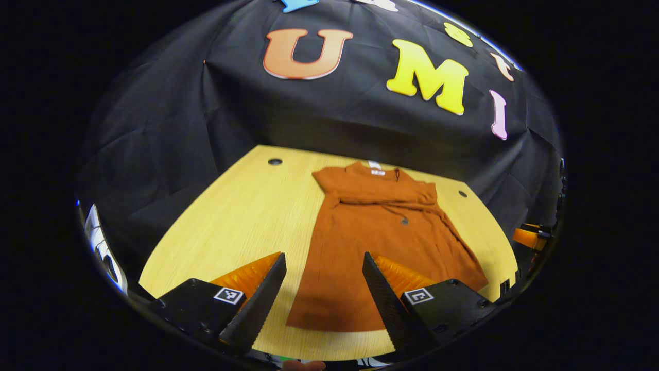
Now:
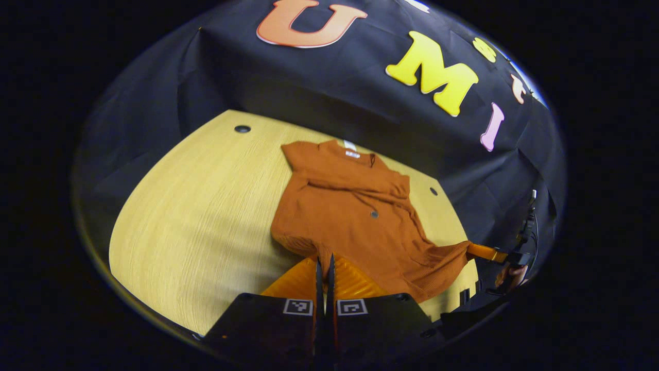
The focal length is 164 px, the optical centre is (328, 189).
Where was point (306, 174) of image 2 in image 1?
[337, 194]
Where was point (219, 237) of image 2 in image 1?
[264, 253]
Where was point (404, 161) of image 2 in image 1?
[428, 170]
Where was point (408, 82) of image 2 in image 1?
[410, 93]
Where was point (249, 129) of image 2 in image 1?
[281, 161]
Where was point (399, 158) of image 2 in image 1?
[423, 169]
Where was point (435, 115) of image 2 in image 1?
[443, 118]
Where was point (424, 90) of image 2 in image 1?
[426, 97]
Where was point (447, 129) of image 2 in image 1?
[458, 129]
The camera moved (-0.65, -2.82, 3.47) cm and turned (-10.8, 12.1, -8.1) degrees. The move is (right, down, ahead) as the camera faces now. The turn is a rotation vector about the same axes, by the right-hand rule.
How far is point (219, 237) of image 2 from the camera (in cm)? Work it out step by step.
Match in image 1: (264, 253)
Lens distortion: too large to triangulate
Depth by eye ≈ 21.7 cm
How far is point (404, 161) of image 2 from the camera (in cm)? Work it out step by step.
Match in image 1: (428, 170)
Lens distortion: too large to triangulate
Depth by eye ≈ 66.9 cm
